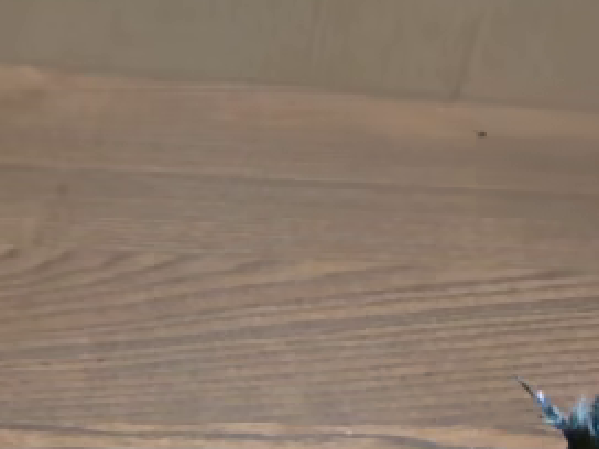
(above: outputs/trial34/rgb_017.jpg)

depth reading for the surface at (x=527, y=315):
16in
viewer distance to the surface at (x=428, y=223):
19in
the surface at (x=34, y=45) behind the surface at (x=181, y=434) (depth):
10in
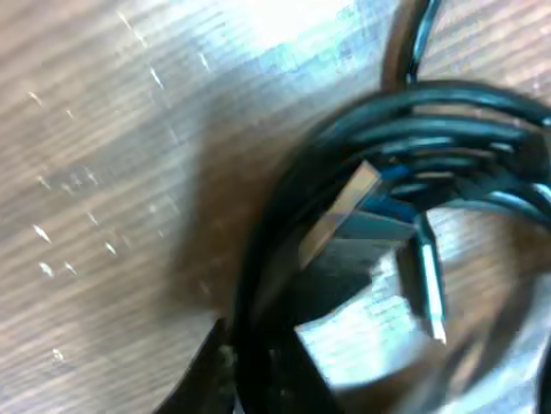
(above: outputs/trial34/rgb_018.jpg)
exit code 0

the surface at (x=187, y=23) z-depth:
4in
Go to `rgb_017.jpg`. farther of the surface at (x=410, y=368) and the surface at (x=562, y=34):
the surface at (x=562, y=34)
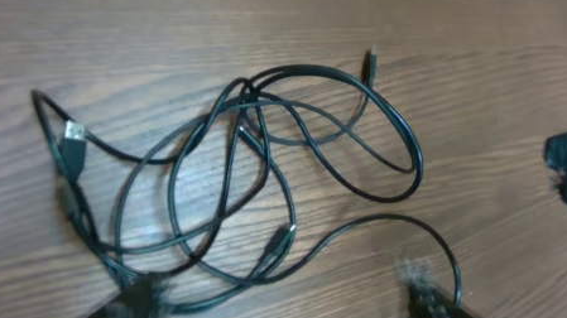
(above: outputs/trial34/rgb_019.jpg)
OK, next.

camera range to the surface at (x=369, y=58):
17in
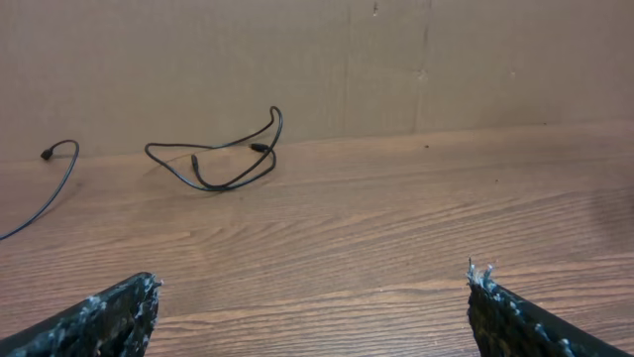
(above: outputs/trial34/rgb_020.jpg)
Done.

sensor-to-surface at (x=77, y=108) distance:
21in
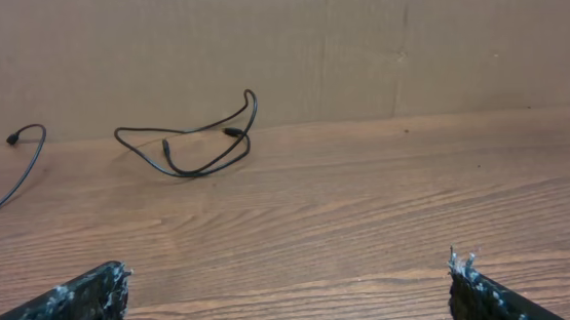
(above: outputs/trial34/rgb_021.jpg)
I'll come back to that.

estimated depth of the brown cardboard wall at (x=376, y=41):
23in
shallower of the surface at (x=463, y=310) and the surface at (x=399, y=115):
the surface at (x=463, y=310)
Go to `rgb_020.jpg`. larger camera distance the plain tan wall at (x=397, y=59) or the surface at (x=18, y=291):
the plain tan wall at (x=397, y=59)
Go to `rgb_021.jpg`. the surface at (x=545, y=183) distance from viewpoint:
17in
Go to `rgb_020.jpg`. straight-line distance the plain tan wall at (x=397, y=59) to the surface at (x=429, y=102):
4in
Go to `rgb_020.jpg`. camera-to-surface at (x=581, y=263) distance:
13in
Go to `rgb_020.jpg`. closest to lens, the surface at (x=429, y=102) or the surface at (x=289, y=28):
the surface at (x=289, y=28)
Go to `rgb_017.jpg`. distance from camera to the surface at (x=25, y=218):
16in
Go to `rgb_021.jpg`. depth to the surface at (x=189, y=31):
21in
